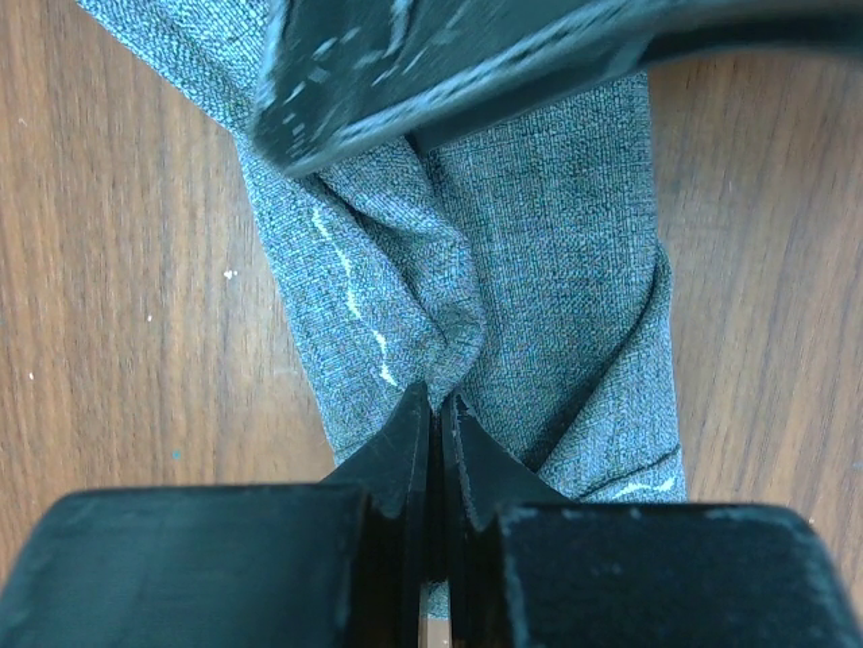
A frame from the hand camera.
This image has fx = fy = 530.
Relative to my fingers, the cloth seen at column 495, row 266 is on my right.
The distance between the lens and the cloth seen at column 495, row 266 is 140 millimetres.
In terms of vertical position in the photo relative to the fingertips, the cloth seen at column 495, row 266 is further up.
